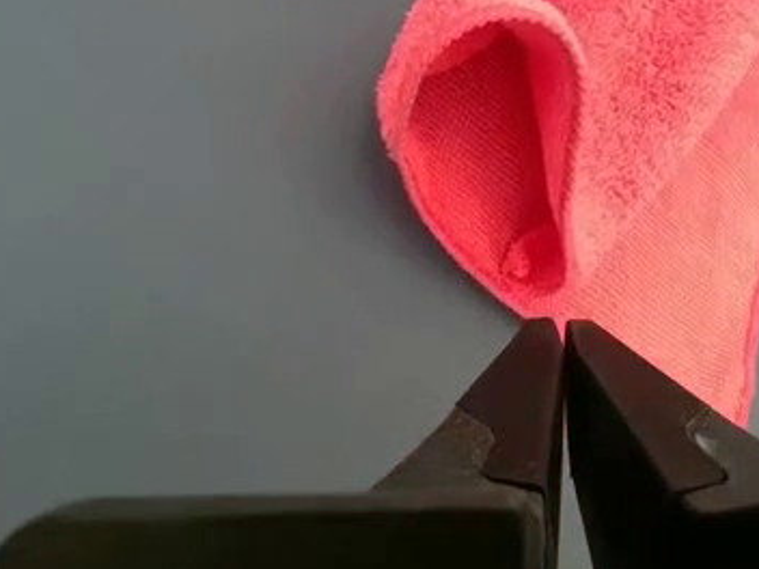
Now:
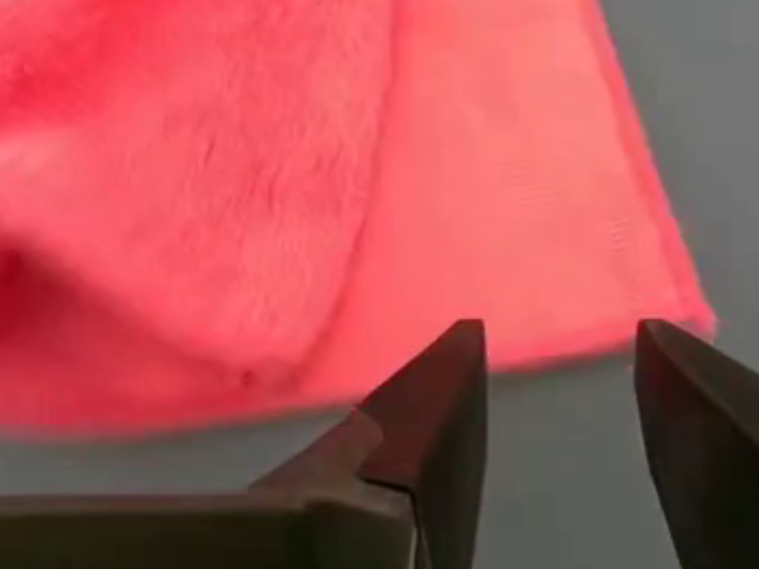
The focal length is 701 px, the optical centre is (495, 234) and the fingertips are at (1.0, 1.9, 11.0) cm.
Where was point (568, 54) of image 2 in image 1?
[753, 233]
